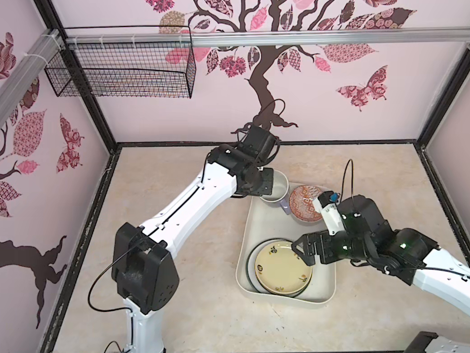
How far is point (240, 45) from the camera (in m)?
0.98
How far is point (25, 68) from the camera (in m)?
0.77
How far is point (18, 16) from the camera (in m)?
0.82
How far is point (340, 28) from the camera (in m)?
0.95
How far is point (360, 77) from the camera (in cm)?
108.4
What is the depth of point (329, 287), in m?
0.88
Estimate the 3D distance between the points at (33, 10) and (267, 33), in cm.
61.6
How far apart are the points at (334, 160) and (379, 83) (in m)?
0.30
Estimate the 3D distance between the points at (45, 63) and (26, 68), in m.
0.06
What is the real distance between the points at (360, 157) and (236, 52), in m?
0.57
